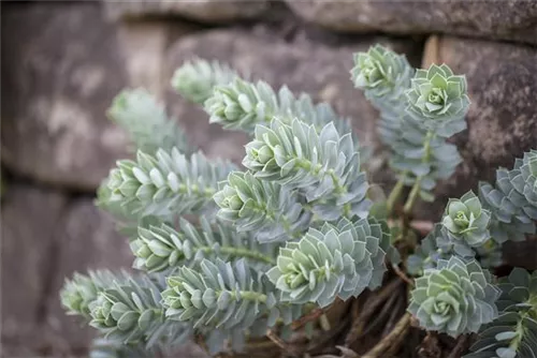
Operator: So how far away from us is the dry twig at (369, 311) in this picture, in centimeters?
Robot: about 87.6 cm
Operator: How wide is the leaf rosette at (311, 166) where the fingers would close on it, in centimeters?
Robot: about 4.7 cm
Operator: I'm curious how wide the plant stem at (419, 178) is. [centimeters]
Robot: about 0.5 cm
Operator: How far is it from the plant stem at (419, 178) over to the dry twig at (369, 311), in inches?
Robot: about 4.2 in
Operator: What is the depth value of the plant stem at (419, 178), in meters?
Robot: about 0.879 m
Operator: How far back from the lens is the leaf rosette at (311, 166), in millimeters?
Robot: about 767 mm
